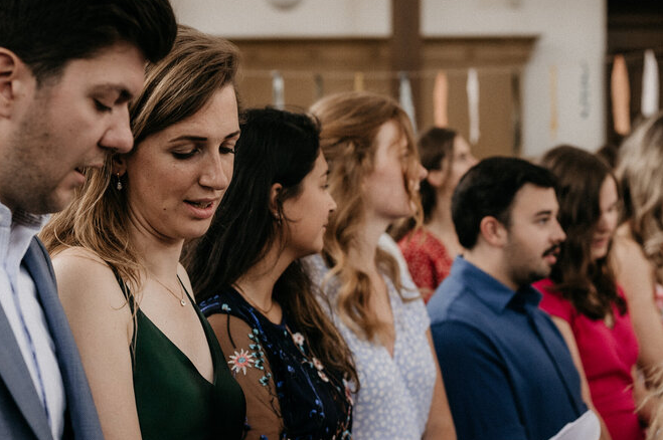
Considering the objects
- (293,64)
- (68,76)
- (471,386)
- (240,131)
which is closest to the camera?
(68,76)

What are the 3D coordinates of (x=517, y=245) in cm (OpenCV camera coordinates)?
(53, 7, 303)

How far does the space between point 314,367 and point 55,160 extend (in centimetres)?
96

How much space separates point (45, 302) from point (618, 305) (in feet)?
8.26

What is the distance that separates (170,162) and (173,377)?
1.13ft

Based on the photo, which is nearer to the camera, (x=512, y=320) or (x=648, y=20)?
(x=512, y=320)

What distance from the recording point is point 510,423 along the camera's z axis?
2.82 metres

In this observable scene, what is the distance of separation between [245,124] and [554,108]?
677 centimetres

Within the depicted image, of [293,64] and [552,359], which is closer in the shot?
[552,359]

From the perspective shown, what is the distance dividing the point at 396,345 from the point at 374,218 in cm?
34

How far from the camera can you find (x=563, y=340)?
3084mm

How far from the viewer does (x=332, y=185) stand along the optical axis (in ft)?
8.98

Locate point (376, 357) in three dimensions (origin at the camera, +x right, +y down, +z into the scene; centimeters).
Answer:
(10, 32, 249)

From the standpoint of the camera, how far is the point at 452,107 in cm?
916

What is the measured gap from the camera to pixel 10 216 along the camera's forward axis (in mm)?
1322

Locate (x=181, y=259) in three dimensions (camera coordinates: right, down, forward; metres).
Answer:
(-0.31, 0.08, 2.27)

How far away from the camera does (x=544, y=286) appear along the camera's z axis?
340 cm

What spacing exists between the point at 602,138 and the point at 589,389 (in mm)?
6267

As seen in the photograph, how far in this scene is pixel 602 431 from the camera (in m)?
3.14

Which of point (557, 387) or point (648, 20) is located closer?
point (557, 387)

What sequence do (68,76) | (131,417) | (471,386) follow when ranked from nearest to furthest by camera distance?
(68,76) < (131,417) < (471,386)

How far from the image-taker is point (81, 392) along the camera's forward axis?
1.39 metres

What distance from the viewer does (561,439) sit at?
7.28 feet
